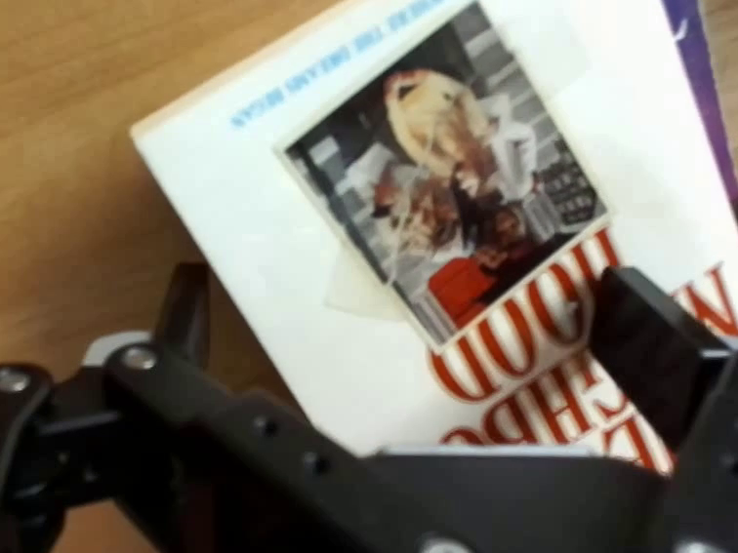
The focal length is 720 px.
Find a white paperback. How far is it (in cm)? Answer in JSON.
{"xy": [446, 155], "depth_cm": 14.2}
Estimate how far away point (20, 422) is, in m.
0.099
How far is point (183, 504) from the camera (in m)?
0.099
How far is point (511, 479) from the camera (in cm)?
9.2
